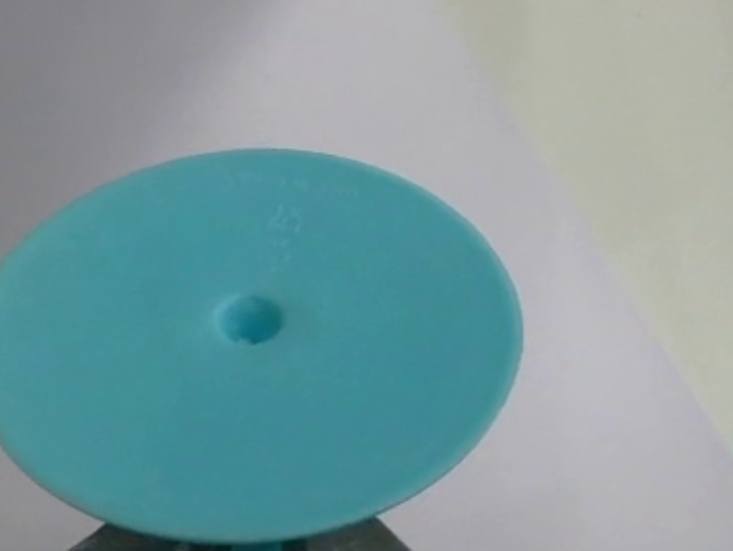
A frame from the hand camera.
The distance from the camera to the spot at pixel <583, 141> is 32.5 inches.
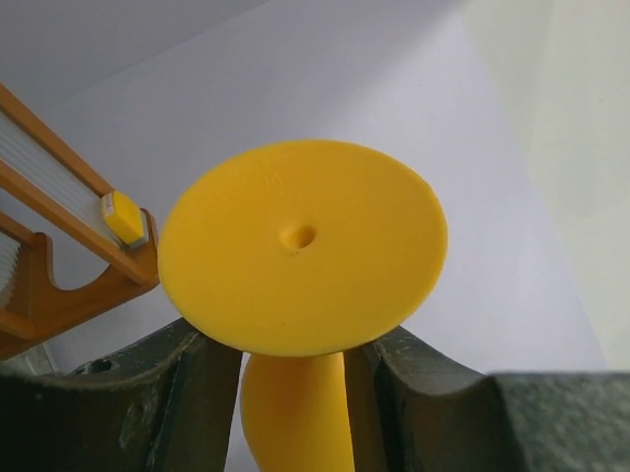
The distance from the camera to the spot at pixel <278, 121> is 29.7 inches.
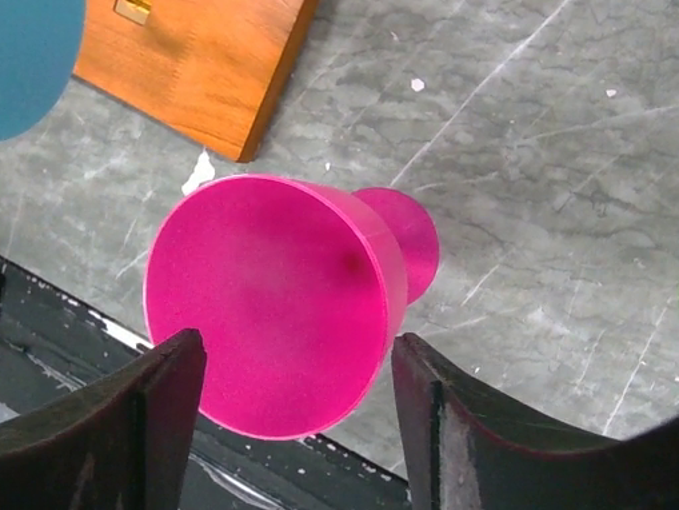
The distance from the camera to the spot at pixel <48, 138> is 14.9 inches.
